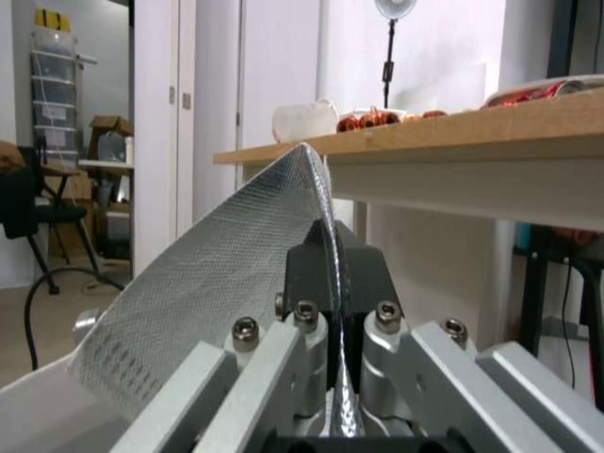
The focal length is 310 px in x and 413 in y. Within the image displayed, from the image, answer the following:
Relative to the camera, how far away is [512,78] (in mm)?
857

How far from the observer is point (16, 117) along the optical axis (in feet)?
8.752

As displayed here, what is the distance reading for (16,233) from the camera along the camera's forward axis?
6.197ft

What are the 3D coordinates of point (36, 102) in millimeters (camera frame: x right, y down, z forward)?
(-2684, -951, 3031)

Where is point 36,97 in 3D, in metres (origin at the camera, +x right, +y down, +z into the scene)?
(-2.681, -0.983, 3.028)

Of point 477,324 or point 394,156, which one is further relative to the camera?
point 477,324

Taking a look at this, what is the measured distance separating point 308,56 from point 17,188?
1906 millimetres

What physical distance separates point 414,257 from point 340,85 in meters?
0.709

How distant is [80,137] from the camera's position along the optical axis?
11.670 ft

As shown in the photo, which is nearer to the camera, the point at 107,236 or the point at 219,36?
the point at 219,36

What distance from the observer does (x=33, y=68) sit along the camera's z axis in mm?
3000

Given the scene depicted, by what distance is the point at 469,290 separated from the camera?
942 mm

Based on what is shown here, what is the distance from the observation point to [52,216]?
81.48 inches

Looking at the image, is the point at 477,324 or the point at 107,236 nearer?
the point at 477,324

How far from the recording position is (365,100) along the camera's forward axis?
1.297 meters

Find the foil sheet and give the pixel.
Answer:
(220, 277)

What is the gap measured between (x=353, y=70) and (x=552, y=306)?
100.0 cm

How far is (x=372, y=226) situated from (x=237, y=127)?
0.713 meters
